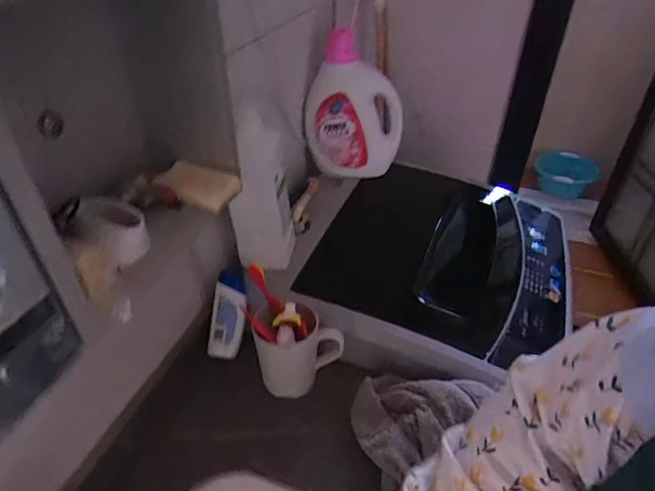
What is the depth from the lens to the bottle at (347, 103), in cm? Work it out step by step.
Edge pixels: (348, 27), (340, 177)
True size parallel to the image plane ≈ 29.4 cm
Size in the image = √((348 − 340)² + (177 − 27)²) = 150 px
Focal length ≈ 460 px
Distance = focal length × true size / size in the image = 460 × 29.4 / 150 = 90.2 cm
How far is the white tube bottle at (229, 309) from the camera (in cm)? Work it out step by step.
Edge pixels: (234, 273), (223, 359)
True size parallel to the image plane ≈ 13.1 cm
Size in the image = √((234 − 223)² + (359 − 273)²) = 87 px
Distance = focal length × true size / size in the image = 460 × 13.1 / 87 = 69.3 cm
